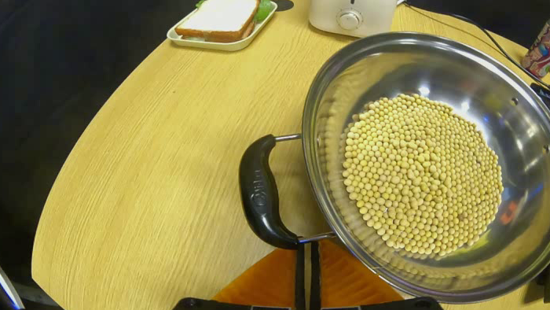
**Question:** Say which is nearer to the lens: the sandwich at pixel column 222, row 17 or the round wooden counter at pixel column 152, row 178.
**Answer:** The round wooden counter.

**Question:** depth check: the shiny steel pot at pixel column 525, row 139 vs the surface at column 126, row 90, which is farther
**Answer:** The surface at column 126, row 90.

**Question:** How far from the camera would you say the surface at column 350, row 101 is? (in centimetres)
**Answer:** 21.5 centimetres.

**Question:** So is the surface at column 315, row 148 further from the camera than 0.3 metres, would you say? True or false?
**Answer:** False.

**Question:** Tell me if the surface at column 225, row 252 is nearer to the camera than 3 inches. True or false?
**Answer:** False.

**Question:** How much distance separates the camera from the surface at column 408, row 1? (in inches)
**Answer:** 14.9 inches.

